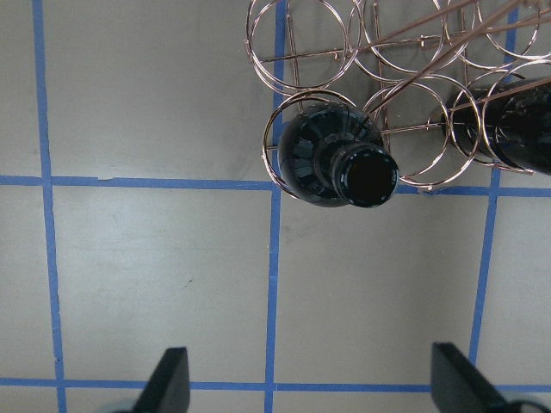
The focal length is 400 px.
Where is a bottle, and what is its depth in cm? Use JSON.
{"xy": [333, 161], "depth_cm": 20.1}
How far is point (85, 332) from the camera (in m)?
0.453
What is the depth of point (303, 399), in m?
0.472
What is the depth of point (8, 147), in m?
0.416
